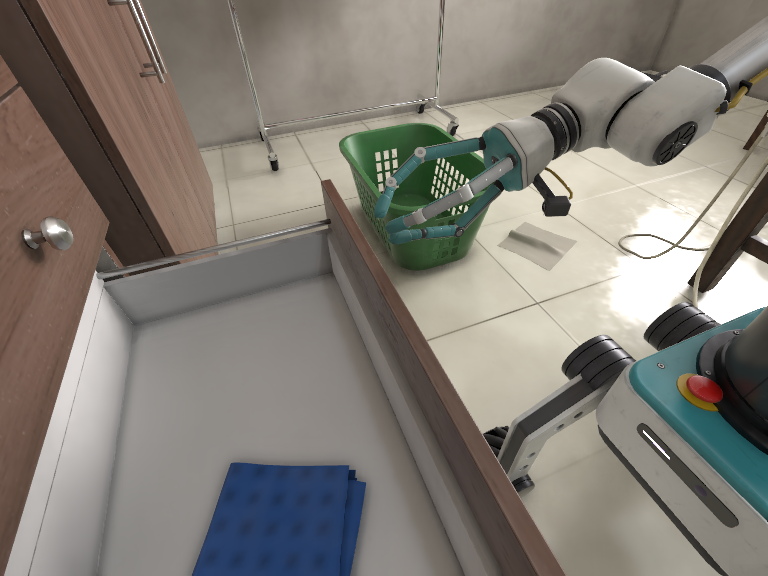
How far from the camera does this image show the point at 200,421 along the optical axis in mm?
500

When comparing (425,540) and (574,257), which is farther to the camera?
(574,257)

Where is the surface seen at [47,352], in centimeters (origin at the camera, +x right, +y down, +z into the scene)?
(-31.1, 6.0, 34.1)

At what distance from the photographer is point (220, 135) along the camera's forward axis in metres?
1.98

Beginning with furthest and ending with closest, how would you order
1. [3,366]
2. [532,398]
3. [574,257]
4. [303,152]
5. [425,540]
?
[303,152]
[574,257]
[532,398]
[425,540]
[3,366]

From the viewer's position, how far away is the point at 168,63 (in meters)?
1.71

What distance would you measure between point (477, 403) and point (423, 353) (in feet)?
1.83

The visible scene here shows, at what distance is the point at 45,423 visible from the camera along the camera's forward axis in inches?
12.35

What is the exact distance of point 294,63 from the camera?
1.89 m

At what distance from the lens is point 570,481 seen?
0.72 m

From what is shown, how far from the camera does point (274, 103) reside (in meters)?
1.98

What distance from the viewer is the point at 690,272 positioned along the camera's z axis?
1142mm

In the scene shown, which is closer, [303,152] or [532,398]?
[532,398]

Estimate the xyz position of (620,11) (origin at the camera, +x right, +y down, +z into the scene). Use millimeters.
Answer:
(1510, -1765, 2351)

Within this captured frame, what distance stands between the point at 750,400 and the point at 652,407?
8.7 cm

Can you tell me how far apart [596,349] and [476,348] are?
0.44 metres

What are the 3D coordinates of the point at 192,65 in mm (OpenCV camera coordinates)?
(-908, -1055, 1747)

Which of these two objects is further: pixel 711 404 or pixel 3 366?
pixel 711 404

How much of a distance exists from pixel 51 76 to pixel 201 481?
548 millimetres

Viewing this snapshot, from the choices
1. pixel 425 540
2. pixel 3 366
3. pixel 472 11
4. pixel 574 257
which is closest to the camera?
pixel 3 366

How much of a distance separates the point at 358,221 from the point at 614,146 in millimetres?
1066

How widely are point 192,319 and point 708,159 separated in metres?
2.18

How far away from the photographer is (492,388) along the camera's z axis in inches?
34.56
